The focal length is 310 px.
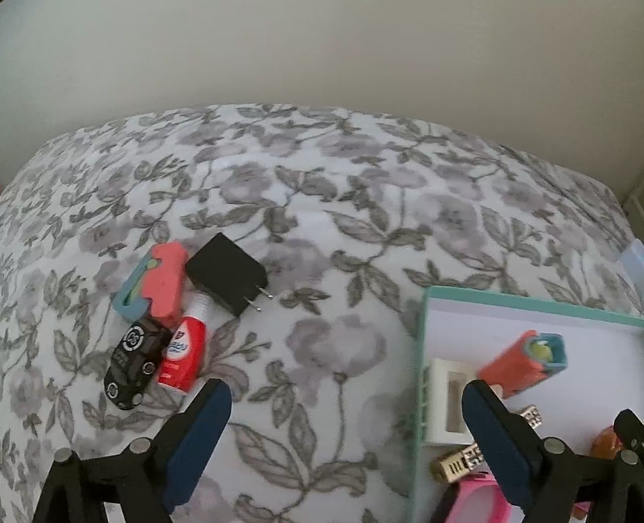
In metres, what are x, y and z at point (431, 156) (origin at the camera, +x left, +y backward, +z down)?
(-0.125, -0.327, -0.126)

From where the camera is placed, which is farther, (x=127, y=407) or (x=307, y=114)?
(x=307, y=114)

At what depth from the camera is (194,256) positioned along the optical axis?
209mm

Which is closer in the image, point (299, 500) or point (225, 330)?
point (299, 500)

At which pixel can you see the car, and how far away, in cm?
[132,362], 16.6 cm

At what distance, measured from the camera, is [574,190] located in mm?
316

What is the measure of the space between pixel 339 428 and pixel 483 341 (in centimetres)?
12.0

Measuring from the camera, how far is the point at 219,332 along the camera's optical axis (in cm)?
20.5

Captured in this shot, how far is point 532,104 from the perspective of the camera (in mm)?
328

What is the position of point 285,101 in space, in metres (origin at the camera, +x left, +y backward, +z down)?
(0.061, -0.428, -0.250)

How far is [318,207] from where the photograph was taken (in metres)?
0.273

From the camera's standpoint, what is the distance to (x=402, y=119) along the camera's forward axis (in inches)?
14.97

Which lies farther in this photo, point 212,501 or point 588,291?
point 588,291

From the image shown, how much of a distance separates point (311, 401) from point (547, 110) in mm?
492

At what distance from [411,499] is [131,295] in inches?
9.54

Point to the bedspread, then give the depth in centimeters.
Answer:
(321, 205), 27.4 centimeters

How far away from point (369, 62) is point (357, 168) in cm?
19.4

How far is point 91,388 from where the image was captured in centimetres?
17.5

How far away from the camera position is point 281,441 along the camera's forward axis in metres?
0.161
